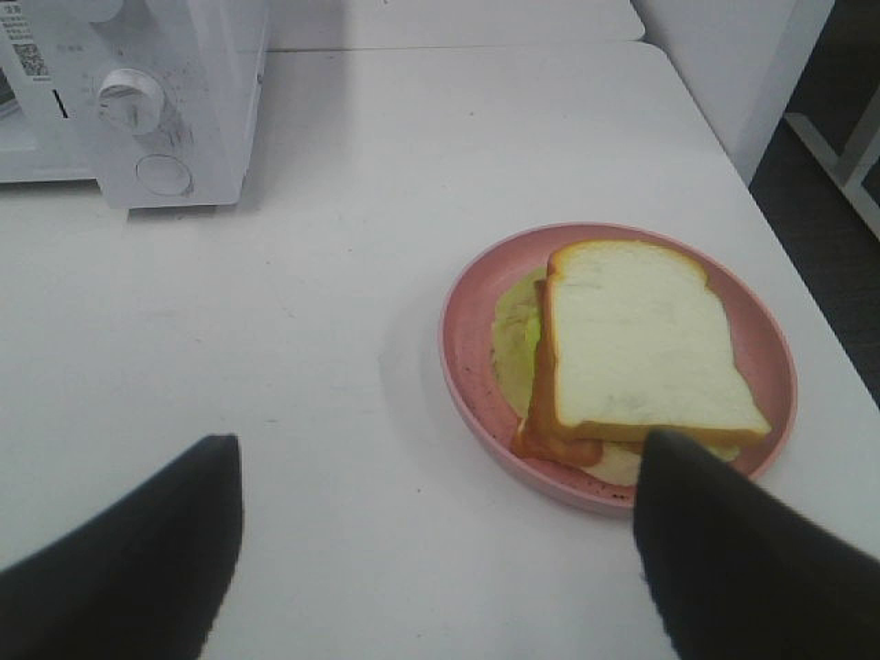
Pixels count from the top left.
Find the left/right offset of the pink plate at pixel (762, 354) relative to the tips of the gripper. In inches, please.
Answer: 8.0 in right
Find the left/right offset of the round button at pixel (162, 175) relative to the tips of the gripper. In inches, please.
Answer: 7.3 in left
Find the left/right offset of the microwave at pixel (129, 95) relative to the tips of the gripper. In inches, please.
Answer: 7.1 in left
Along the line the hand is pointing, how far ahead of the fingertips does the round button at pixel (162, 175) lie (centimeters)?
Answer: About 38.5 cm
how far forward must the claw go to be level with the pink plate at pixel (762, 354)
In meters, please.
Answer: About 0.281 m
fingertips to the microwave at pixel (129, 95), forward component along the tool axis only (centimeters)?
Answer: About 33.7 cm
